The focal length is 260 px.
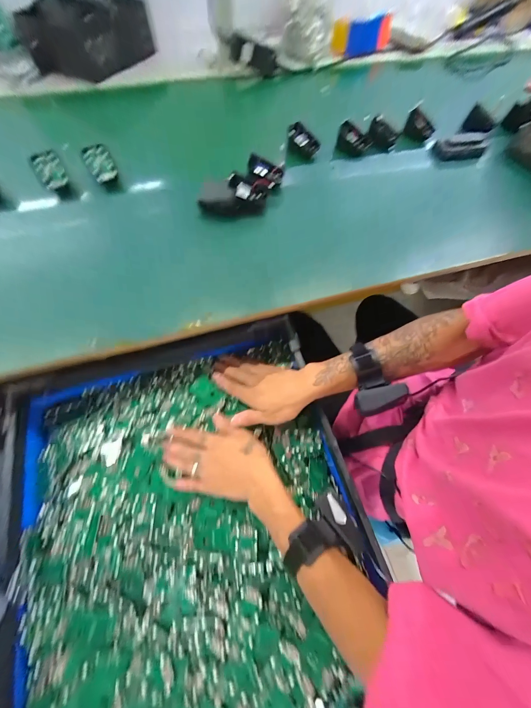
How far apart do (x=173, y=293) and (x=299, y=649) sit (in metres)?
0.716

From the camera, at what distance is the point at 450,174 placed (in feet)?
1.912

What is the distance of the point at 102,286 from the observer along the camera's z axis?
66.8cm

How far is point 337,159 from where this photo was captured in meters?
0.532

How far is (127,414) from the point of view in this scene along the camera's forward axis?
42.4 centimetres

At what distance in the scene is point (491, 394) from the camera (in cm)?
25.8

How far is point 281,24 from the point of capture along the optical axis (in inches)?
36.31

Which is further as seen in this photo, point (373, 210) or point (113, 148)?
point (113, 148)

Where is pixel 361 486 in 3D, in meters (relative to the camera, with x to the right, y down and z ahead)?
(0.159, 0.220, 0.439)

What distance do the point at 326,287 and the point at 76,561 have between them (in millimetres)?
752

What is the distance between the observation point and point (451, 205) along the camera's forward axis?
24.01 inches

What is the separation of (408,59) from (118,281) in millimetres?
1115

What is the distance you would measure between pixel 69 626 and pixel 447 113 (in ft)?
5.313

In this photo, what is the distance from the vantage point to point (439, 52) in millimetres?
873

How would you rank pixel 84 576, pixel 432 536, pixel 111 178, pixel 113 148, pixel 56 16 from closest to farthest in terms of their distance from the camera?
pixel 432 536, pixel 84 576, pixel 111 178, pixel 56 16, pixel 113 148

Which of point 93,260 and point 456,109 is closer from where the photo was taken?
point 93,260

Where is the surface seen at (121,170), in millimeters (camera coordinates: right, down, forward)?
(-532, -679, 978)

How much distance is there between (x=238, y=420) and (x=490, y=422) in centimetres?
29.5

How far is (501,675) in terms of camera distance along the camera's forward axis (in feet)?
0.482

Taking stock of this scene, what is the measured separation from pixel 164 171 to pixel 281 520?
124.3 centimetres

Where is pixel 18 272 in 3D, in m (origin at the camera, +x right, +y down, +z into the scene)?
(-0.562, -0.186, 0.602)

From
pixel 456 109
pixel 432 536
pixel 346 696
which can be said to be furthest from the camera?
pixel 456 109
